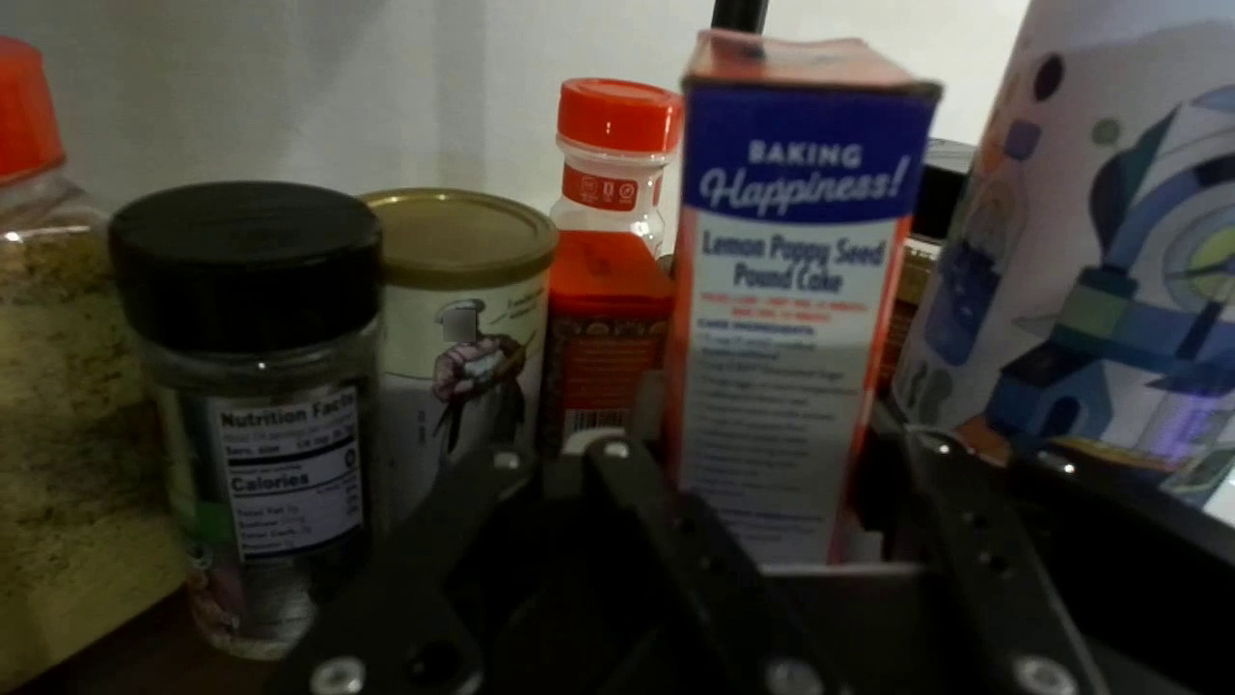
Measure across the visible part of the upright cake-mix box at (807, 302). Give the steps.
Physical span ≈ 3.6 cm
Endpoints: (675, 275), (887, 319)
Span in the image = √((887 − 675)² + (319 − 275)²) = 217 px
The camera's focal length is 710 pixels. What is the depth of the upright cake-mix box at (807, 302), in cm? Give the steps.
Distance = focal length × physical span / span in the image = 710 × 3.6 / 217 = 11.8 cm
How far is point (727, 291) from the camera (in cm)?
11.8
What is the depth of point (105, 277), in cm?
15.7
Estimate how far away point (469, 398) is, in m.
0.213
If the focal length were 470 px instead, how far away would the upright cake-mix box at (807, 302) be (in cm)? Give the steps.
Distance = focal length × physical span / span in the image = 470 × 3.6 / 217 = 7.8 cm
